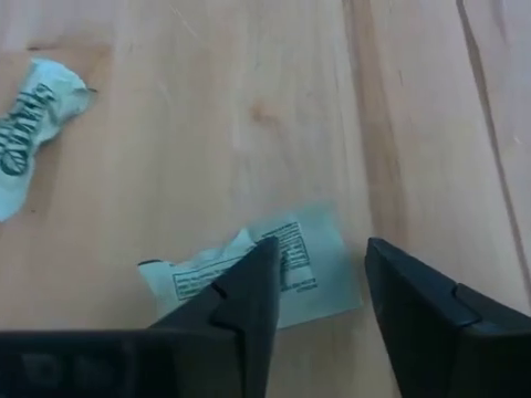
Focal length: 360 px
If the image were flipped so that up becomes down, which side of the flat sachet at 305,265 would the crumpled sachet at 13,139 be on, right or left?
left
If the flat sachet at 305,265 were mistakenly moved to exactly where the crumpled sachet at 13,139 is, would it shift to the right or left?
left
